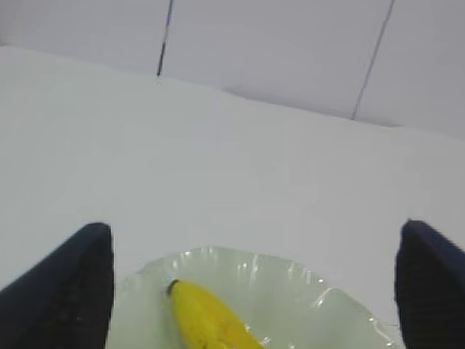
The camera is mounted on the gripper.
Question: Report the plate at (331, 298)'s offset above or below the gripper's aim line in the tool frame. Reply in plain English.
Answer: Move 8.6 inches down.

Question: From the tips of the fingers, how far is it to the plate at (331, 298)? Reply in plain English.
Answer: 13.2 inches, roughly.

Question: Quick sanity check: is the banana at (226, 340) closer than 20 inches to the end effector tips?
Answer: yes

